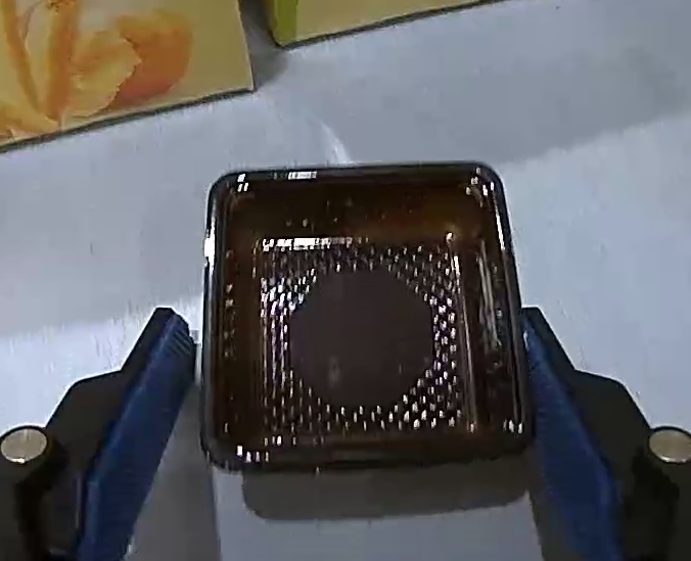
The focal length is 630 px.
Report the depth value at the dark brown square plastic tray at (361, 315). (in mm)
109 mm.
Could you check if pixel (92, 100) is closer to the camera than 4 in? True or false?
False.
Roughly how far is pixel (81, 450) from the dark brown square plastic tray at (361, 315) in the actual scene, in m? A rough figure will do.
0.05 m.
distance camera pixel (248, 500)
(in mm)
118 mm.
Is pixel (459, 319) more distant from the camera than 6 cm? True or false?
True.
